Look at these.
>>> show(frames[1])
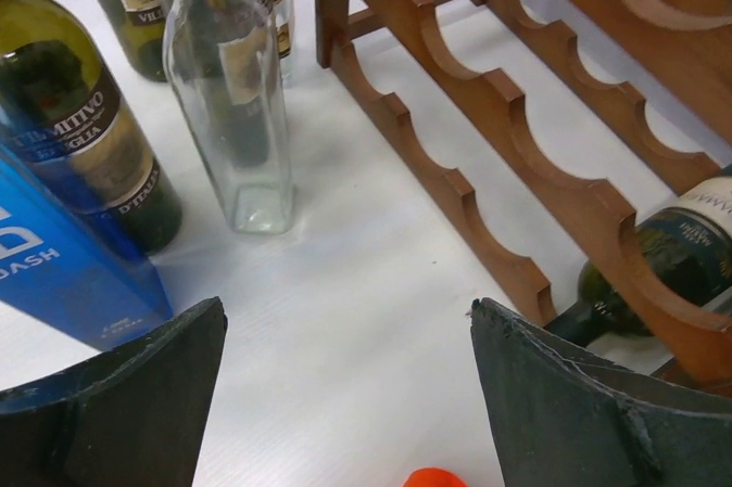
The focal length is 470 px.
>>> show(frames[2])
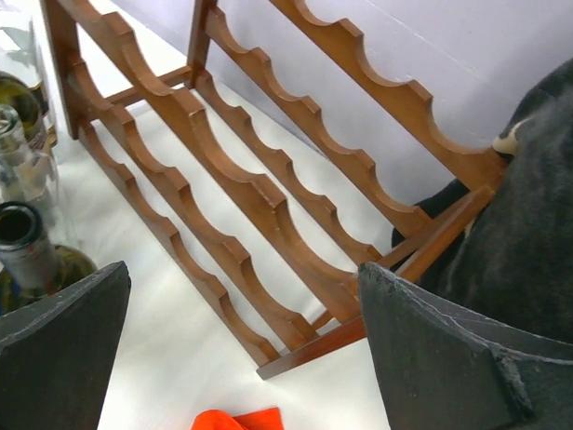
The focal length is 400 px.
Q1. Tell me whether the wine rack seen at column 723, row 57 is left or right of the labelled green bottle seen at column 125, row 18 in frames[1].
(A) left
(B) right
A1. B

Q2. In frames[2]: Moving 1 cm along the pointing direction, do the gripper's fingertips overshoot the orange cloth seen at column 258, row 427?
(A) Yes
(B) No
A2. B

